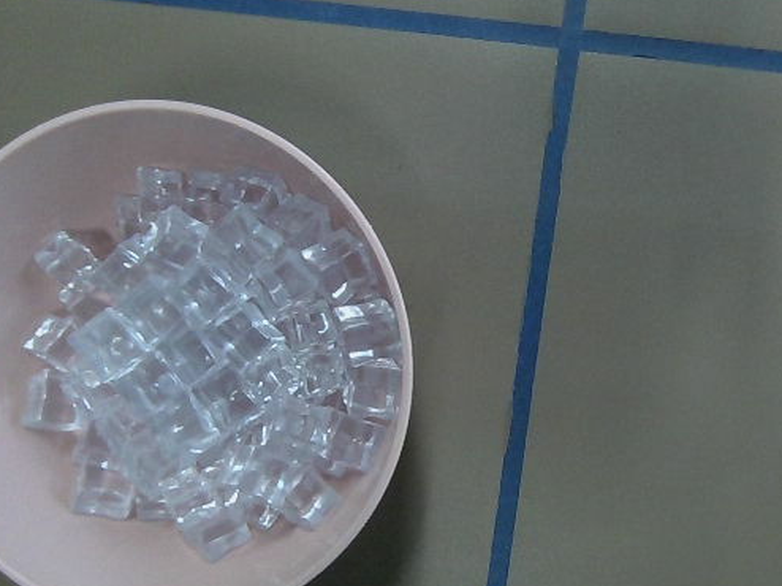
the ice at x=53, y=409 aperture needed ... 1 inch
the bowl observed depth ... 13 inches
